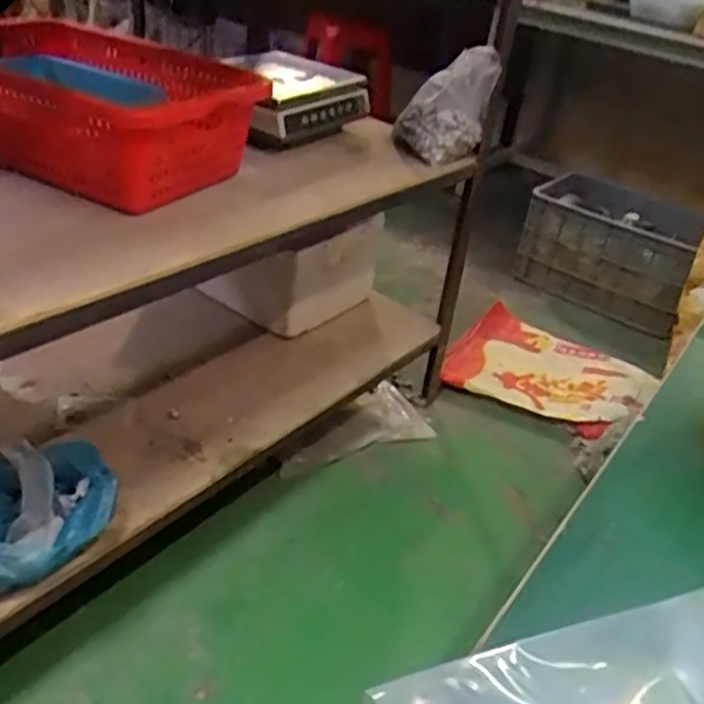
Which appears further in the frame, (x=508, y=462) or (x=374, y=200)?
(x=508, y=462)

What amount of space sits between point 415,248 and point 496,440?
1.124 m

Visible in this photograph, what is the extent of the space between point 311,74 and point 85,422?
80.2 cm

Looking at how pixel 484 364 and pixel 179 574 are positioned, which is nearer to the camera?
pixel 179 574

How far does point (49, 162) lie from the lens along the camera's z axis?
1.051 metres

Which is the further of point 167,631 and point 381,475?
point 381,475

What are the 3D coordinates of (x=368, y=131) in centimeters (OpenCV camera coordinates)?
(3.3, -45.4, 150.3)

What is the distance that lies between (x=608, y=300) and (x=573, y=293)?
0.163 metres

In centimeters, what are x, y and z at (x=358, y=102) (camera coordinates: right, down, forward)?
(1.3, -51.5, 150.9)

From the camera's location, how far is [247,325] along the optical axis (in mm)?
1552

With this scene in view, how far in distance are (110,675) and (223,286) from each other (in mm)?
808

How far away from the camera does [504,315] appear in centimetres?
216.9

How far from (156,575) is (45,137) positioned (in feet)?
2.297

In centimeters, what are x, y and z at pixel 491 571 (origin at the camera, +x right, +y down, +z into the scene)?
(25.2, 39.8, 132.3)

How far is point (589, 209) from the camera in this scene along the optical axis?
6.889 feet

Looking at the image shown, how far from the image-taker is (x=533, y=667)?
0.990ft

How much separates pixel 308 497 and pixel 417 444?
317 mm

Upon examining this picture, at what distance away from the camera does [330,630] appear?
1.157m

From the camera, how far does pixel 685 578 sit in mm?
388

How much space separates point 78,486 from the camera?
3.317 feet

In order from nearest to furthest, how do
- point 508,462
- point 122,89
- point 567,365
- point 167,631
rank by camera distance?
1. point 167,631
2. point 122,89
3. point 508,462
4. point 567,365

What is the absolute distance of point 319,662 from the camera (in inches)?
43.77

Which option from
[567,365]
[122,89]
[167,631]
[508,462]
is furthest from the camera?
[567,365]
